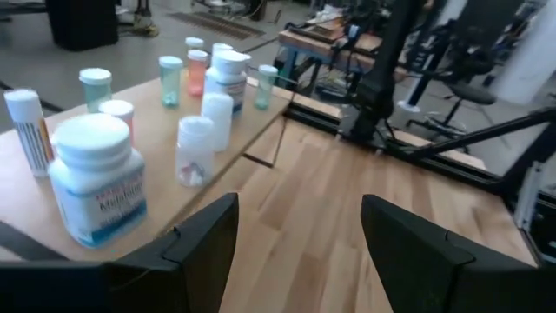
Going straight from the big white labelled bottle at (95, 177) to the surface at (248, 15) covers 616 cm.
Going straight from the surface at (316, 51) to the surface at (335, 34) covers 32 cm.
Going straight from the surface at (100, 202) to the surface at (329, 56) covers 165 cm.
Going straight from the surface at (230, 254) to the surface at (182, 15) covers 555 cm.
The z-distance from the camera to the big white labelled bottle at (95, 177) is 17 cm.
